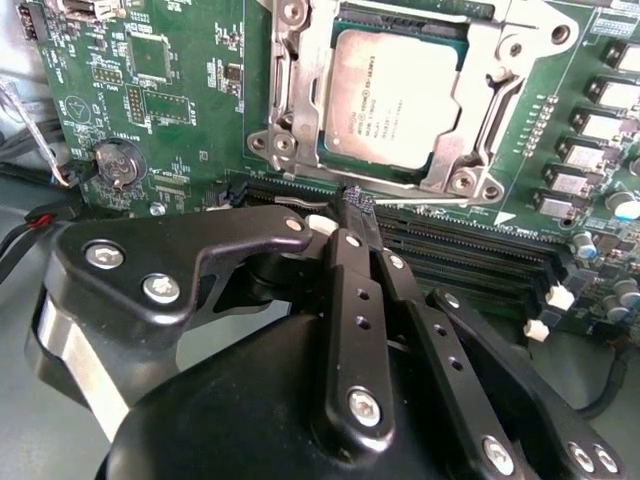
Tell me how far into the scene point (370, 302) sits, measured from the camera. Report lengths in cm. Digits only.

9

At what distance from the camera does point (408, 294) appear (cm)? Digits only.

11

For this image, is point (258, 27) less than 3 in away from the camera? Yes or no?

No.

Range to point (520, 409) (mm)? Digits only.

91

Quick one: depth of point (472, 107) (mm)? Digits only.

129

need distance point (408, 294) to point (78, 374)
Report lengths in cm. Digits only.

8

